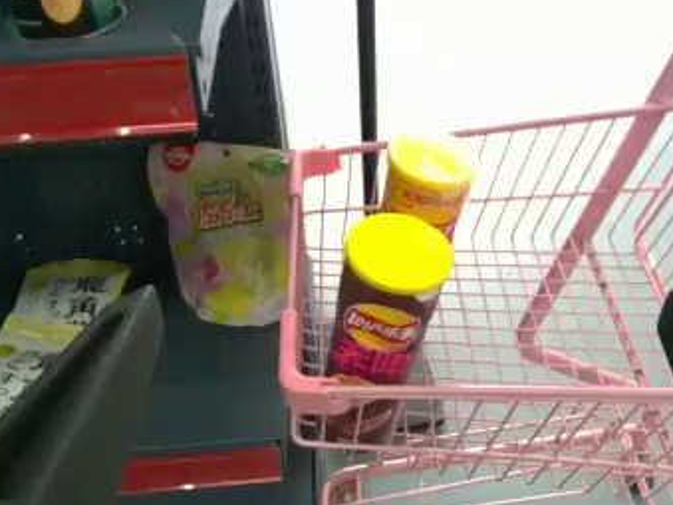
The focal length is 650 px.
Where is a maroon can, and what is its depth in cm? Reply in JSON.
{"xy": [390, 301], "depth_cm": 40.2}
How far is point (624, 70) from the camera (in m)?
2.34
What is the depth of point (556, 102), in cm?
220.5
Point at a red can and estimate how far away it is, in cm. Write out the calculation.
Pixel: (423, 173)
Edge pixels: (388, 164), (468, 195)
Apparent size = sqrt((468 - 388)^2 + (195 - 164)^2) = 86 px
Physical size ≈ 6.3 cm
Depth = focal length * physical size / apparent size = 650 * 6.3 / 86 = 47.6 cm
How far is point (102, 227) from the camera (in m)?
0.80
